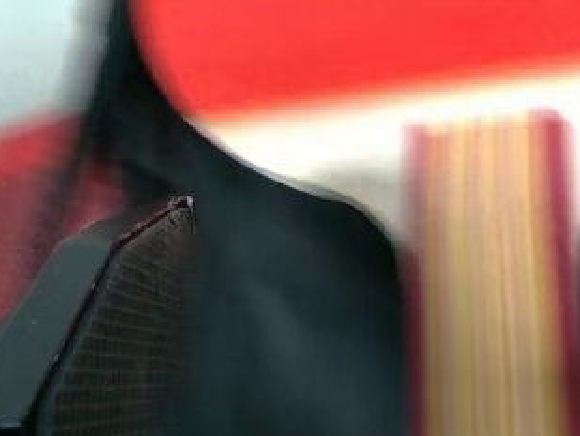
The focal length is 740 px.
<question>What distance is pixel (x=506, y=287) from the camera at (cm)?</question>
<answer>12.3</answer>
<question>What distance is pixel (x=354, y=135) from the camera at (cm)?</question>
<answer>14.3</answer>
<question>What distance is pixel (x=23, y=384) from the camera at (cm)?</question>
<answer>6.4</answer>
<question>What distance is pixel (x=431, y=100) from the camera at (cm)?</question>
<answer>14.0</answer>
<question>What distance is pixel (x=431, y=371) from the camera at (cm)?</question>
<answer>12.5</answer>
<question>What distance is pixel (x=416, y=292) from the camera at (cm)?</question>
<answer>13.0</answer>
